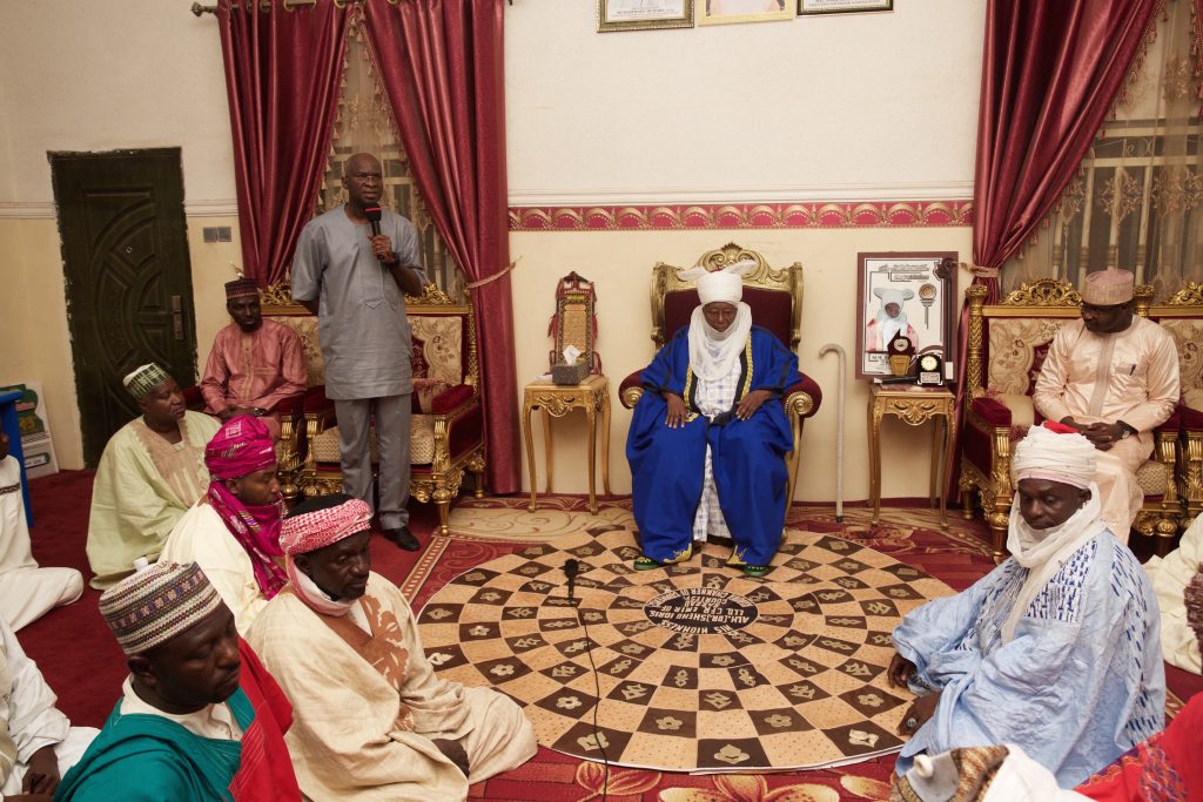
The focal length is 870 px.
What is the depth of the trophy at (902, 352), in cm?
478.9
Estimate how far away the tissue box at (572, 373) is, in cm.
480.9
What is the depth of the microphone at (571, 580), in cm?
374.4
